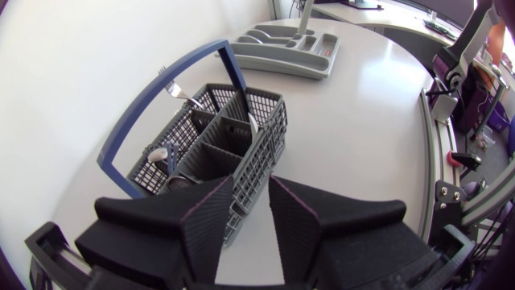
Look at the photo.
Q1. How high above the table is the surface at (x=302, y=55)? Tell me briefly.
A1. Its height is 3.4 cm.

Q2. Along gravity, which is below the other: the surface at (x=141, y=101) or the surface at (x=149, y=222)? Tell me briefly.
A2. The surface at (x=141, y=101) is lower.

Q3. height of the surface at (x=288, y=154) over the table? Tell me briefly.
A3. It's 0.0 cm up.

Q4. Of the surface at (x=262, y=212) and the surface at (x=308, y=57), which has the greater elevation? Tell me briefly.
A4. It's the surface at (x=308, y=57).

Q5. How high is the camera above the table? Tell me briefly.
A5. It's 28.4 cm up.

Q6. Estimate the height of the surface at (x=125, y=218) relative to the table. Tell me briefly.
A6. Its height is 24.9 cm.

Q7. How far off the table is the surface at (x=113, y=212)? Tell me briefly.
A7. Its height is 25.1 cm.

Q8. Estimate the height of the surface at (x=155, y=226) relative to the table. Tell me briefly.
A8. It's 24.6 cm up.

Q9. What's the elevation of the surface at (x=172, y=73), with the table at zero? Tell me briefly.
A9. Its height is 21.4 cm.

